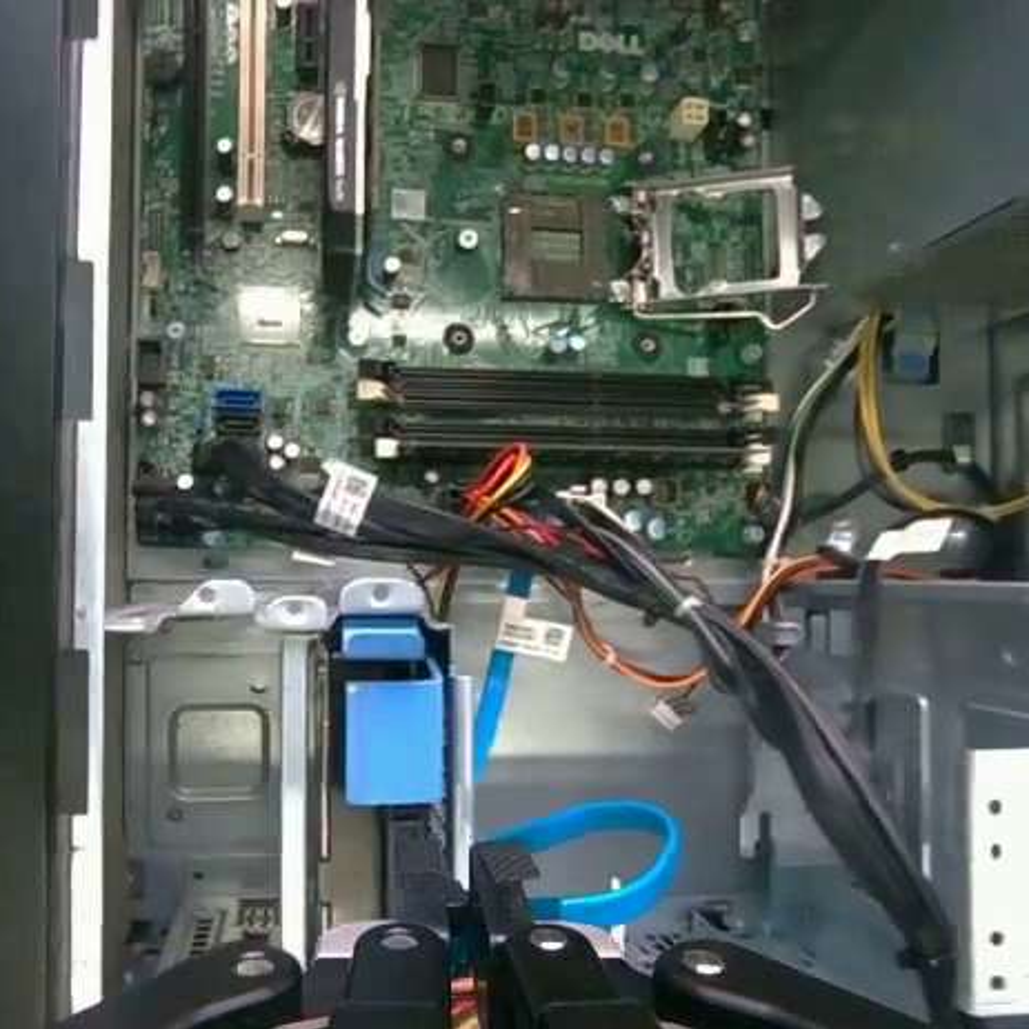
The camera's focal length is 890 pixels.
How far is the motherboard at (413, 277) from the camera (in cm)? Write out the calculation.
Actual span ≈ 24.0 cm
Edge pixels: (138, 277), (765, 277)
Span in the image = 765 − 138 = 627 px
Distance = focal length × actual span ÷ span in the image = 890 × 24.0 ÷ 627 = 34.1 cm
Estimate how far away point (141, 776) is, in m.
0.33
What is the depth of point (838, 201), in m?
0.32
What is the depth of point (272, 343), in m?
0.33
